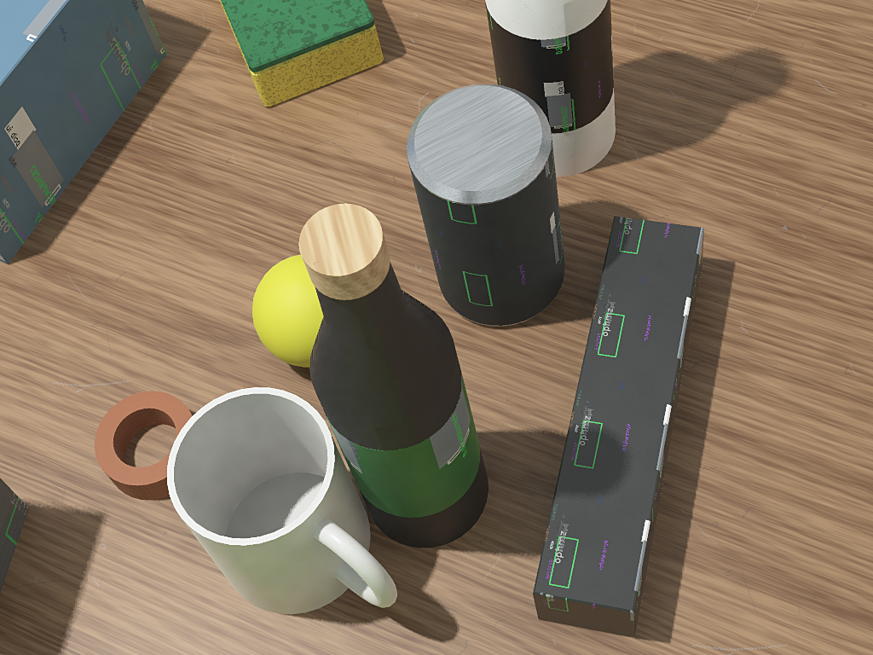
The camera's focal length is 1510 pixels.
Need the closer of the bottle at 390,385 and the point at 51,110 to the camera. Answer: the bottle at 390,385
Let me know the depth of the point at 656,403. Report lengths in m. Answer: 0.698 m
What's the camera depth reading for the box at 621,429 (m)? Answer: 0.694 m
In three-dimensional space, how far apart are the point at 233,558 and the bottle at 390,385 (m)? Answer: 0.122 m
